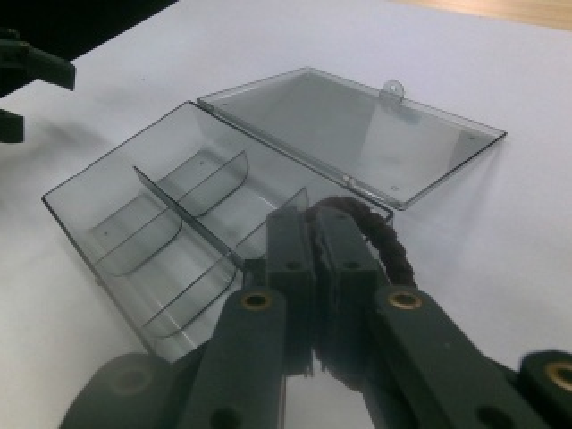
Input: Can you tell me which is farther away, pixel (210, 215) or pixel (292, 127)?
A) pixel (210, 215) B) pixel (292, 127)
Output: B
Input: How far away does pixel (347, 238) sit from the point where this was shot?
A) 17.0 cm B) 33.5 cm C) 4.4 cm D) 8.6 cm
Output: D
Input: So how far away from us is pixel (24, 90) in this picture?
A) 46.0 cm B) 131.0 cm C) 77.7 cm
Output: A
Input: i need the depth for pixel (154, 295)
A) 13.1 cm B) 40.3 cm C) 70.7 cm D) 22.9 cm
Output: D
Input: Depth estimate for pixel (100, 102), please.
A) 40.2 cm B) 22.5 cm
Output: A
